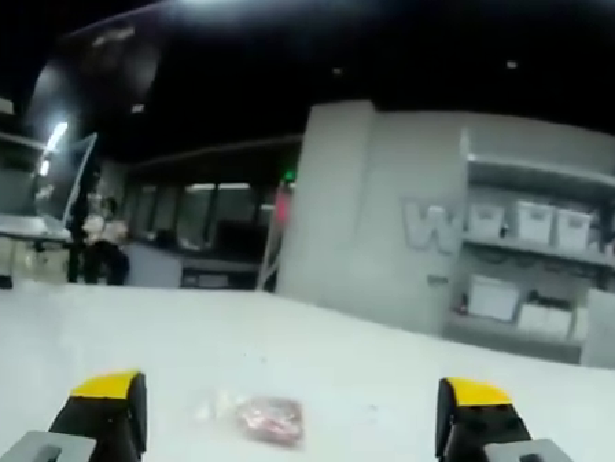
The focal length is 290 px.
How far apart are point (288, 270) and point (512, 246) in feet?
6.840

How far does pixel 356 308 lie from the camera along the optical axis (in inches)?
104.69

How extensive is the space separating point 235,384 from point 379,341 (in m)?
0.464

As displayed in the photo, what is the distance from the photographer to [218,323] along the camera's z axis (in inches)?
23.50

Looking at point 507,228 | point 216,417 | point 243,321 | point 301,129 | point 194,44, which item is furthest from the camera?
point 301,129

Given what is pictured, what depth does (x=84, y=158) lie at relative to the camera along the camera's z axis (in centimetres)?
51.0

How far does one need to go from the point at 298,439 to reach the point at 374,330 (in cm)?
62.9

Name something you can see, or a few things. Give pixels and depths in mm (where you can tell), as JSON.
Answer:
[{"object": "small clear resealable bag", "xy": [262, 418]}, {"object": "white table", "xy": [320, 344], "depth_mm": 610}]

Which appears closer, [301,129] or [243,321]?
[243,321]

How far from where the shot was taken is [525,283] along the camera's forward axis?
1971 millimetres

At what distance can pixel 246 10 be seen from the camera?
1.851m

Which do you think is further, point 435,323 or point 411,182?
point 411,182

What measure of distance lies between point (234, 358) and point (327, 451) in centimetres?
24.5

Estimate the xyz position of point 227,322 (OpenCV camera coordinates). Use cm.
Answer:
(-18.2, 20.9, 62.6)

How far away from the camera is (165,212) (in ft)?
13.192

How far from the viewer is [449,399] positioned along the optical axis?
0.303 feet

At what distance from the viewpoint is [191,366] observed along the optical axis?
0.364m

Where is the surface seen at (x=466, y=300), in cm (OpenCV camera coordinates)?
(126.8, 52.8, 202.2)
